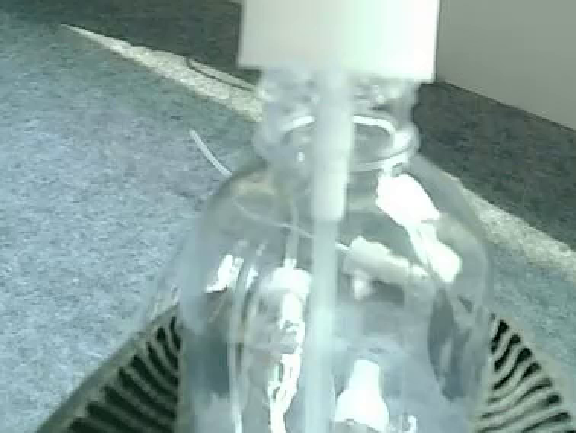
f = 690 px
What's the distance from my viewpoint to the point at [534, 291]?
It's 0.324 meters away.
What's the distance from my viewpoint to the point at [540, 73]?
It's 0.430 meters away.
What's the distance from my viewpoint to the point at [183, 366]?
It's 0.109 meters away.
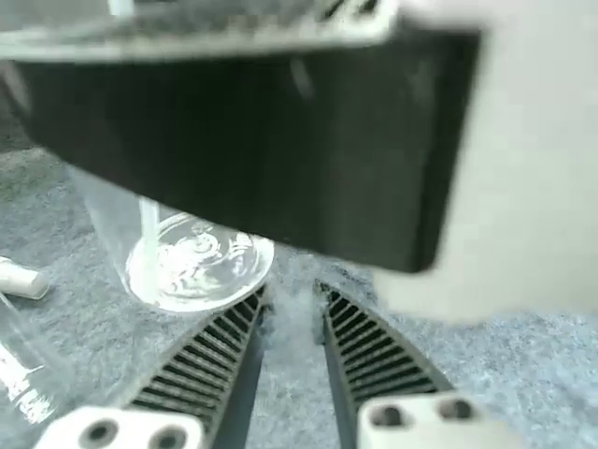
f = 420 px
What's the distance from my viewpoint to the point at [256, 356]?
It's 0.113 meters away.
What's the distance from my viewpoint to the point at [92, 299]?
It's 0.261 meters away.
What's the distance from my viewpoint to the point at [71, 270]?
It's 0.274 meters away.
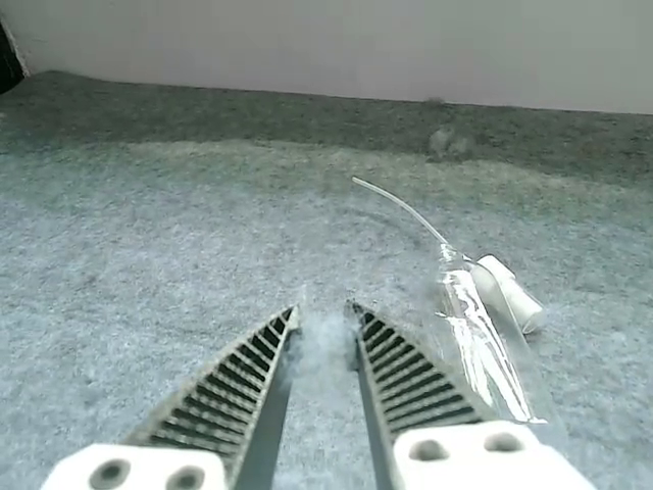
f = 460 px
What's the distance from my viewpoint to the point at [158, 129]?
It's 0.419 meters away.
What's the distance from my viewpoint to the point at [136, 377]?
It's 0.232 meters away.
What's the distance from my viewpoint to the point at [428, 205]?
It's 0.322 meters away.
